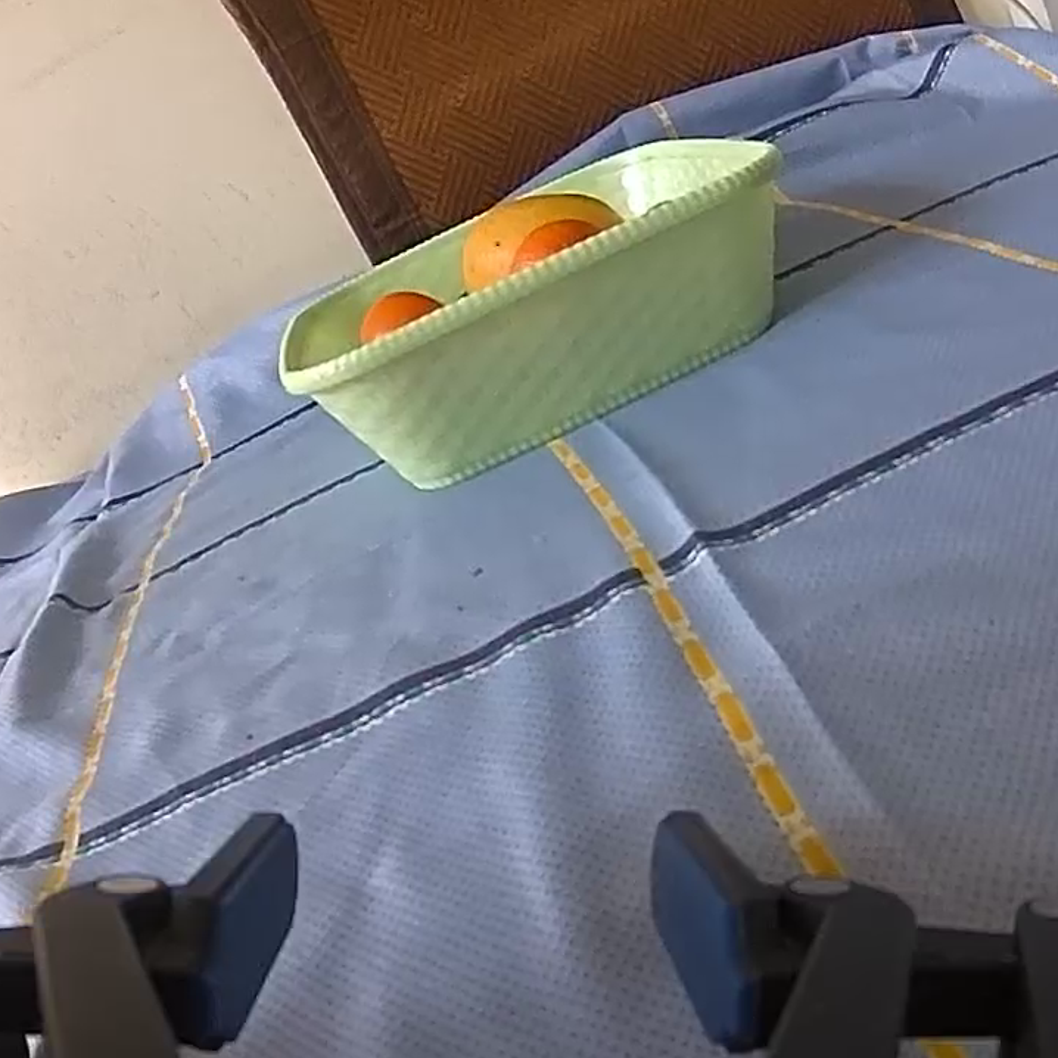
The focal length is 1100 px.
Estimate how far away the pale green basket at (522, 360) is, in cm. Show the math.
Physical size ≈ 14.6 cm
Edge pixels: (332, 414), (772, 203)
Size in pixels = √((772 − 332)² + (414 − 203)²) = 488 px
Distance = focal length × physical size ÷ size in pixels = 1100 × 14.6 ÷ 488 = 32.9 cm
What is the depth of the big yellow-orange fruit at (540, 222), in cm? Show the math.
Physical size ≈ 5.1 cm
Edge pixels: (461, 261), (593, 197)
Size in pixels = √((593 − 461)² + (261 − 197)²) = 147 px
Distance = focal length × physical size ÷ size in pixels = 1100 × 5.1 ÷ 147 = 38.2 cm
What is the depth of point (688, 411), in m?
0.304
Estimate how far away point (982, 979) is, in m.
0.085
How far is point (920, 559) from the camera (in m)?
0.204
